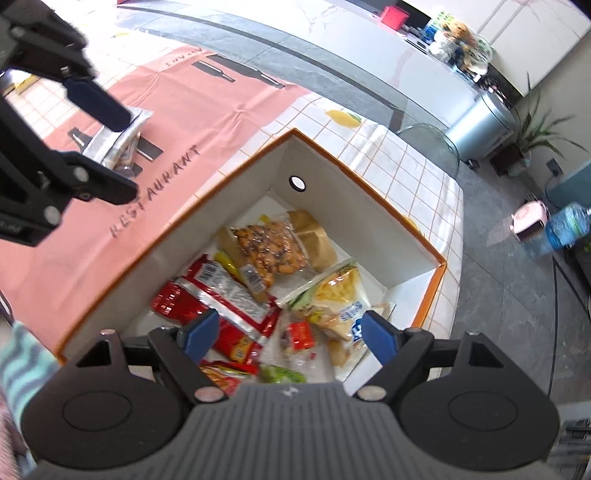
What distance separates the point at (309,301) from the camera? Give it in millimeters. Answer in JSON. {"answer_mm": 286}
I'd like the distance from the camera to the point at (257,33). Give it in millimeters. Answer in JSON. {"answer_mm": 1236}
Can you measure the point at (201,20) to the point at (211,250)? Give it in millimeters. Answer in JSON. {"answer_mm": 1718}
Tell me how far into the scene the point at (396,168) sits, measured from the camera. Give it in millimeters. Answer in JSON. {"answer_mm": 461}
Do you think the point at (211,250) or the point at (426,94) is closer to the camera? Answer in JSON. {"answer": "point at (211,250)"}
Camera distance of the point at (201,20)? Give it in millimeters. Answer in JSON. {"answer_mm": 1189}
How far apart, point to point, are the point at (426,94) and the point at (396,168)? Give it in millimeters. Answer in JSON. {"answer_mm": 1281}
